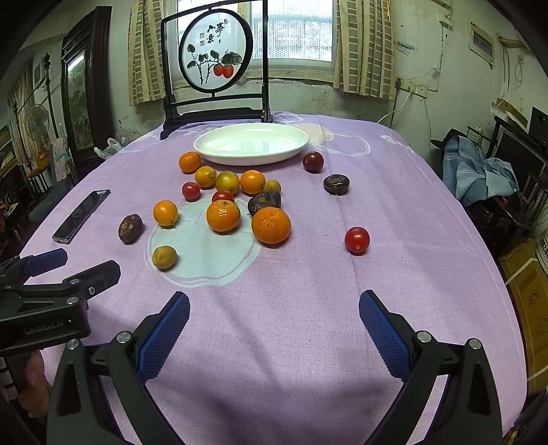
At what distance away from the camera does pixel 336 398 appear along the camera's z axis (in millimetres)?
122

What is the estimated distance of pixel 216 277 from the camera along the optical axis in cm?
21.0

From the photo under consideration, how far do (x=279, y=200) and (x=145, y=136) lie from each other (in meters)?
0.629

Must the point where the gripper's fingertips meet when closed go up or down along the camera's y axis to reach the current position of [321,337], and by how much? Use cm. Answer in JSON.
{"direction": "down", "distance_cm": 5.3}

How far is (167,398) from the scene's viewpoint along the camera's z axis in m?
0.116

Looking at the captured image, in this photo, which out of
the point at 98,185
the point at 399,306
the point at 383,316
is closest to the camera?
the point at 383,316

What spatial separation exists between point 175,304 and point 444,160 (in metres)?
1.230

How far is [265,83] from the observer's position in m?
0.503

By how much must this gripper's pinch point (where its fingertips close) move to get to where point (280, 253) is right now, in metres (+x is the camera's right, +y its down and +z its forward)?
(0.005, -0.014, 0.106)

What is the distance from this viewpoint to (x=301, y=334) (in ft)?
0.547

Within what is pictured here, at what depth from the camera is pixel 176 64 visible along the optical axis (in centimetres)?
93.9

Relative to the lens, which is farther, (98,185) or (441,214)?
(98,185)

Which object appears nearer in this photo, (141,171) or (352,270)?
(352,270)

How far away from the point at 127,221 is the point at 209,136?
32.6 centimetres

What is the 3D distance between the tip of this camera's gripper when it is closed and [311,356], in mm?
74

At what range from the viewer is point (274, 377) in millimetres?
138

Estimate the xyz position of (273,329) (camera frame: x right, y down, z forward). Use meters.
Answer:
(-0.002, 0.084, 0.170)

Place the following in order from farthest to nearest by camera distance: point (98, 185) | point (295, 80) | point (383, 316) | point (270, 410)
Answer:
point (295, 80) → point (98, 185) → point (270, 410) → point (383, 316)

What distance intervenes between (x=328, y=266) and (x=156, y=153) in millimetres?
512

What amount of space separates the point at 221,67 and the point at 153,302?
0.633 m

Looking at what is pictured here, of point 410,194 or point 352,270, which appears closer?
point 352,270

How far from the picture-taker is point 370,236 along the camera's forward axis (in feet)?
0.824

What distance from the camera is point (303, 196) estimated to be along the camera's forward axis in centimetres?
31.8

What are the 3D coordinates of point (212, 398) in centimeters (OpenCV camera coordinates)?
(-4.9, 13.0, 12.2)

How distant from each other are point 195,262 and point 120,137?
1710 mm

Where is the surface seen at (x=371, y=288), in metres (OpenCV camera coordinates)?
(0.099, 0.056, 0.197)

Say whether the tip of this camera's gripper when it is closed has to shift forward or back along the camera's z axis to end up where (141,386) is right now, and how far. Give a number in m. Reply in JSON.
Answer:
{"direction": "back", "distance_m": 0.089}
